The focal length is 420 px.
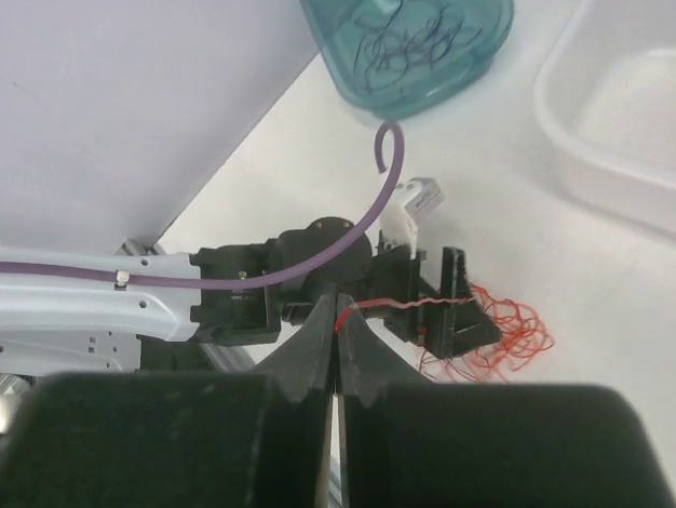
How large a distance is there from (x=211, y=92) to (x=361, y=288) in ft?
1.84

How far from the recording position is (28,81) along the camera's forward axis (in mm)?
559

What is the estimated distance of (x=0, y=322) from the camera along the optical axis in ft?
0.90

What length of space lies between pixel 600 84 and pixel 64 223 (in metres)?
0.83

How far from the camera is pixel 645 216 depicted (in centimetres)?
43.9

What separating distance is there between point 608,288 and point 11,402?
88.6 cm

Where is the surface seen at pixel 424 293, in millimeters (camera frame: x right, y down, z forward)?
(84, 37, 403)

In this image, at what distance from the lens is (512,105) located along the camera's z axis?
0.59 metres

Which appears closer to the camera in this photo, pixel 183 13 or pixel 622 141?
pixel 622 141

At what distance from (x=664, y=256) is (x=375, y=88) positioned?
470 mm

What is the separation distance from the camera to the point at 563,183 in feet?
1.70

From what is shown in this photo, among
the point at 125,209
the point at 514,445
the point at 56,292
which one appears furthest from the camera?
the point at 125,209

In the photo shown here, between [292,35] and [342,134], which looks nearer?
[342,134]

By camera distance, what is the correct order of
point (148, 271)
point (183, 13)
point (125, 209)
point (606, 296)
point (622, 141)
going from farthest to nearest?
point (125, 209), point (183, 13), point (622, 141), point (606, 296), point (148, 271)

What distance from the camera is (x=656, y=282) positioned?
453 millimetres

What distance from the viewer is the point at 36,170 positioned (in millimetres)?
625

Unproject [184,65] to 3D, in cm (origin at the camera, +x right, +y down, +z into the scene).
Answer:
(-25.6, -31.5, 69.6)

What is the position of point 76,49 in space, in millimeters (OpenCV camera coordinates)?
(-363, -284, 577)

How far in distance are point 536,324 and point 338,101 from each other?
0.47 metres

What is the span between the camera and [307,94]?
0.74m

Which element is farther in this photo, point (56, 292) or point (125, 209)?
point (125, 209)

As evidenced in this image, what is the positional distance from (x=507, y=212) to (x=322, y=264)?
32.6 centimetres

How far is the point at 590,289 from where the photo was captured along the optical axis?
0.47 metres
